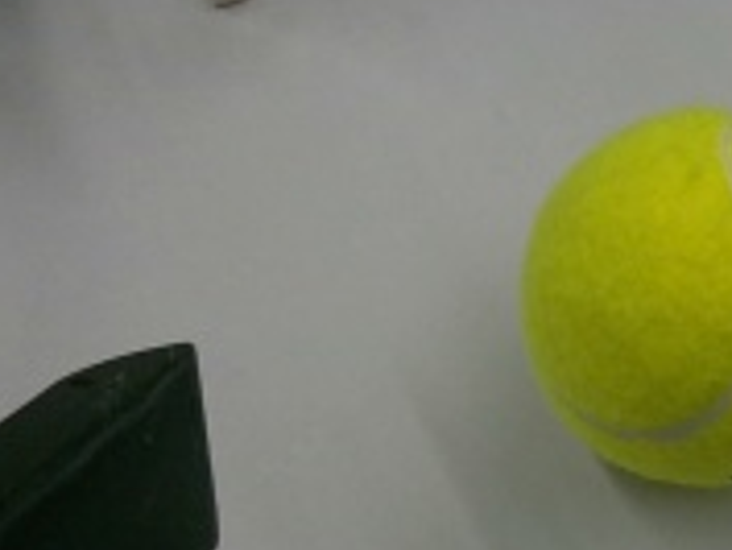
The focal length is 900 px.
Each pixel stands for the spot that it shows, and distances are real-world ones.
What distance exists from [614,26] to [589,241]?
13.0 centimetres

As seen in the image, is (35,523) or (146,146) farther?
(146,146)

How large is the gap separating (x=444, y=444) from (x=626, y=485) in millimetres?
37

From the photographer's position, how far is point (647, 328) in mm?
128

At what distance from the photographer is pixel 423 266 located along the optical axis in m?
0.21

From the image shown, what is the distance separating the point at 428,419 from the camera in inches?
7.26

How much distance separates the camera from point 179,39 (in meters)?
0.27

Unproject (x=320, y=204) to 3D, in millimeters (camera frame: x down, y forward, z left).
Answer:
(-17, 223, 9)

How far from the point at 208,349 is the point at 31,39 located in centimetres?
11.9

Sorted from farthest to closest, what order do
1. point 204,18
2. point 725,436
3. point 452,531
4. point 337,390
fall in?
point 204,18 > point 337,390 > point 452,531 > point 725,436

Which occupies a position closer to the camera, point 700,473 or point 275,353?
point 700,473

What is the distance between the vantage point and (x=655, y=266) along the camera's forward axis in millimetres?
128

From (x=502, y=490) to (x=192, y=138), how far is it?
0.12 metres

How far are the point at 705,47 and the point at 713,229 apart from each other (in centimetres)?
13.1

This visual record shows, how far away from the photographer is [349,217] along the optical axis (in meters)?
0.22

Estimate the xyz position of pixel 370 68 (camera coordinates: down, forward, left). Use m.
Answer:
(-0.055, 0.248, -0.002)

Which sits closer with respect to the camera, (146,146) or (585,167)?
(585,167)

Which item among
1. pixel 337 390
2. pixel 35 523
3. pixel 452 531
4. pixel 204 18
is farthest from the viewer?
pixel 204 18

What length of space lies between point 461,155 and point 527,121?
2.0 centimetres

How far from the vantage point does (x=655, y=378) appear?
12.9 cm

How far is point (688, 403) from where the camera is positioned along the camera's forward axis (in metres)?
0.13

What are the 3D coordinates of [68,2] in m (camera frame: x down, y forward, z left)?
(-0.076, 0.280, 0.080)

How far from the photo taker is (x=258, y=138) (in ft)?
0.78
